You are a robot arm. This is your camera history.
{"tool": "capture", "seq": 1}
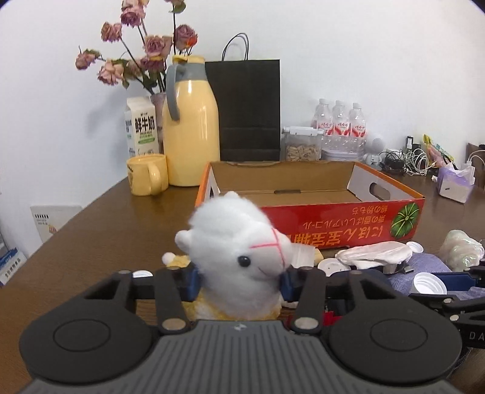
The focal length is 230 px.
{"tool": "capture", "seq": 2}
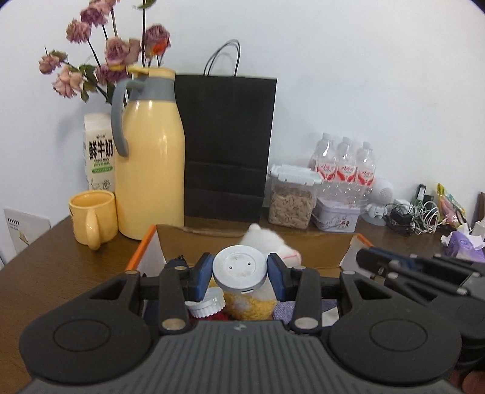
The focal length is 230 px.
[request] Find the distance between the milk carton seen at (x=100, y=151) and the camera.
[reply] Looks like 41.9 cm.
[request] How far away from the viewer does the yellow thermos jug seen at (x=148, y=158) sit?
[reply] About 34.7 cm from the camera.
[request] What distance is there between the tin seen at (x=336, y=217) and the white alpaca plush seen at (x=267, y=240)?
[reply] Roughly 35.6 cm in a straight line.
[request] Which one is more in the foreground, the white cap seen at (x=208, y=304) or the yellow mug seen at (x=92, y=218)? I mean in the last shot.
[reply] Closer: the white cap
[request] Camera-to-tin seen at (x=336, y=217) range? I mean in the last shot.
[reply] Roughly 50.3 cm from the viewpoint.
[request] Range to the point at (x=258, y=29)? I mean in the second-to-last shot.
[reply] Depth: 58.3 cm.
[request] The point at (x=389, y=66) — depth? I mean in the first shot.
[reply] Approximately 60.9 cm.
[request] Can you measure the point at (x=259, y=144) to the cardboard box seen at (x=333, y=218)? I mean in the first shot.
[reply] It's about 42.2 cm.
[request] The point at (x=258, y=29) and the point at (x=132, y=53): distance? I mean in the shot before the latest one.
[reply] Looks like 44.0 cm.
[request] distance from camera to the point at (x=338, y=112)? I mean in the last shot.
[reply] 54.8 cm or so.
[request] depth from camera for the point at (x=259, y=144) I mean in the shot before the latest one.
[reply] It's 62.6 cm away.
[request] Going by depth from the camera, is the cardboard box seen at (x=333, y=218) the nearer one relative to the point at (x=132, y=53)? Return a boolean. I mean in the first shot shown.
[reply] true
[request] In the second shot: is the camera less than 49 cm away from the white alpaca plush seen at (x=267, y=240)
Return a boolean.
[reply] true
